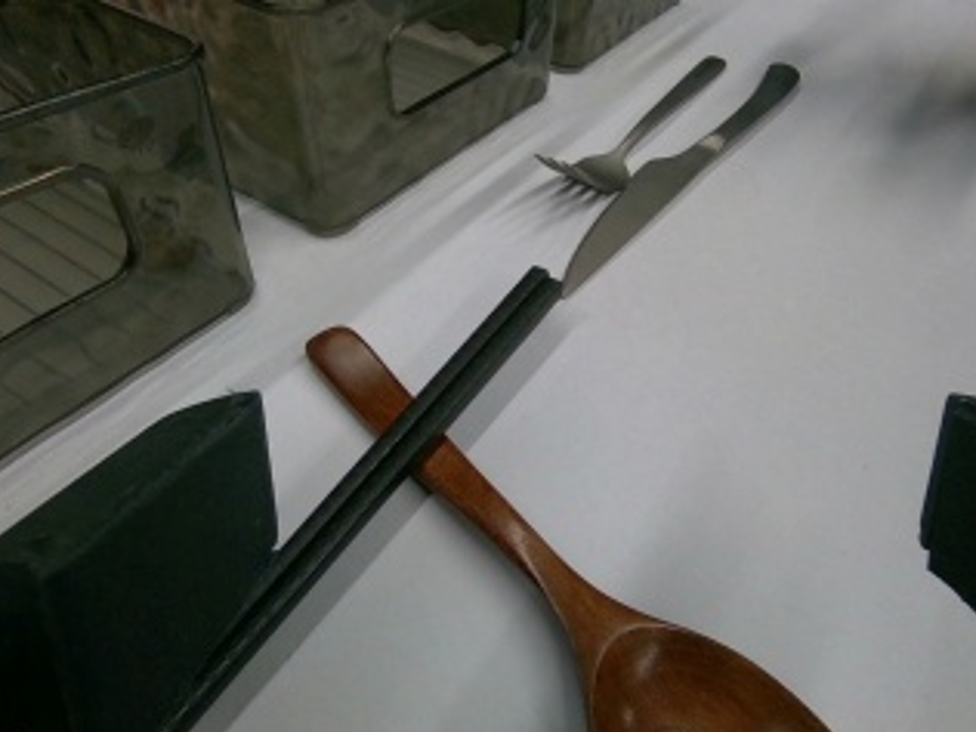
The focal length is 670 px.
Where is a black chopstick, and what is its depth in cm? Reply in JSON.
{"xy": [313, 548], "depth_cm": 15.5}
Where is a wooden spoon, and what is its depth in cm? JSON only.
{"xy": [674, 687], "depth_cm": 13.5}
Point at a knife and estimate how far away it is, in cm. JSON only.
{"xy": [665, 174], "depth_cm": 28.3}
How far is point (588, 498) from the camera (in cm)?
17.9
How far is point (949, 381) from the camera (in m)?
0.221
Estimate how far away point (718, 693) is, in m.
0.137
